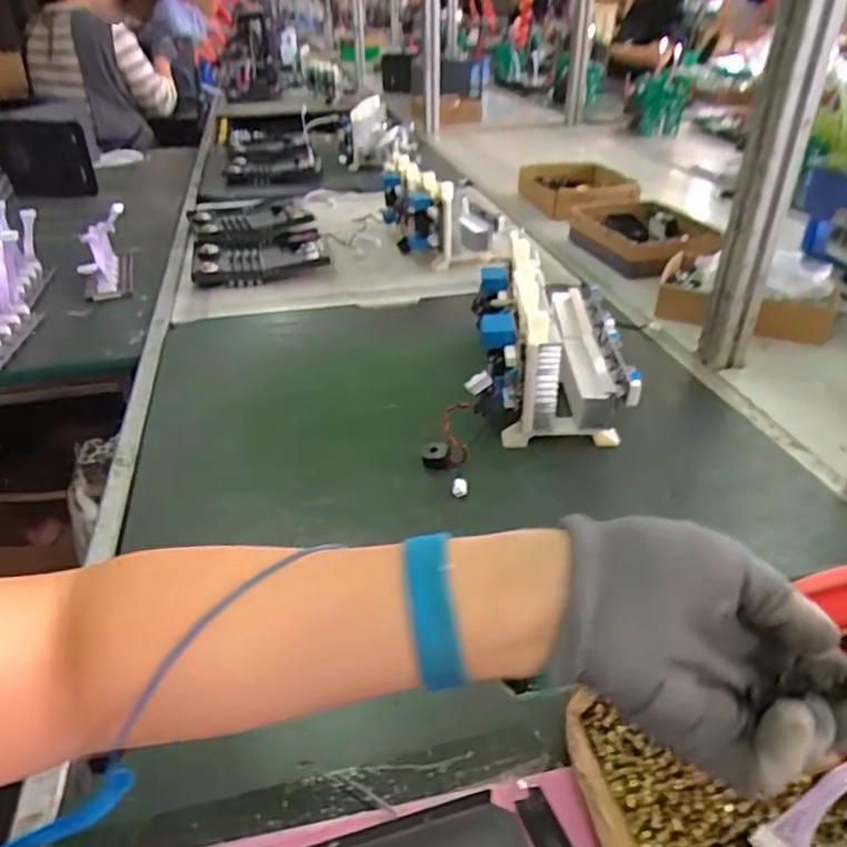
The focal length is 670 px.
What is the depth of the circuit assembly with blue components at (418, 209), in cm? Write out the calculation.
Endpoints: (408, 154), (404, 254)
Real size ≈ 16.4 cm
Size in pixels = √((408 - 404)² + (254 - 154)²) = 100 px
Depth = focal length × real size / size in pixels = 670 × 16.4 / 100 = 109.9 cm
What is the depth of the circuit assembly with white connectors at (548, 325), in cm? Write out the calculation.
Endpoints: (521, 229), (521, 448)
Real size ≈ 23.2 cm
Size in pixels = 448 - 229 = 219 px
Depth = focal length × real size / size in pixels = 670 × 23.2 / 219 = 71.0 cm
